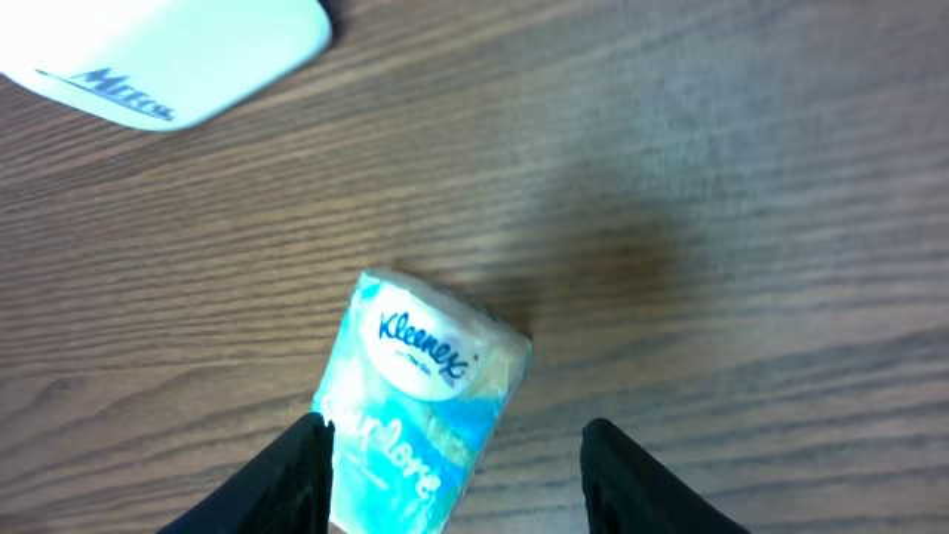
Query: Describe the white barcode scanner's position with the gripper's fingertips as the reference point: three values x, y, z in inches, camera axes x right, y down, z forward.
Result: (-3.8, -3.8, 1.9)
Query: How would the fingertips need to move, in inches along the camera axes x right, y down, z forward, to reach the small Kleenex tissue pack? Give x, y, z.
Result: (-0.5, -0.3, 1.4)
